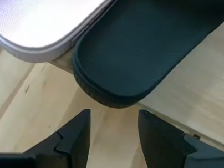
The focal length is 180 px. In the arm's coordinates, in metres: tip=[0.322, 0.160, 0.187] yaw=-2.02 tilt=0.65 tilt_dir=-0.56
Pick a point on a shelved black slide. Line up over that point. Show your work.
Shelved black slide: pixel (156, 47)
Where the gripper would land: (98, 134)
Offset right in the picture ≈ 0.038 m
Offset up in the picture ≈ 0.064 m
Picture right, in the arm's axes = (cos(yaw), sin(yaw)) = (cos(-2.02), sin(-2.02)) = (-0.434, -0.901)
Picture up, in the arm's axes = (-sin(yaw), cos(yaw)) = (0.901, -0.434)
Move = offset right × picture right + offset up × picture up = 0.038 × (-0.434, -0.901) + 0.064 × (0.901, -0.434) = (0.041, -0.062) m
Goal = tip + move = (0.322, 0.160) + (0.041, -0.062) = (0.363, 0.098) m
Length of the move = √(0.041² + (-0.062)²) = 0.074 m
Already lined up (within 0.02 m)? 0.074 ≥ 0.02, so no
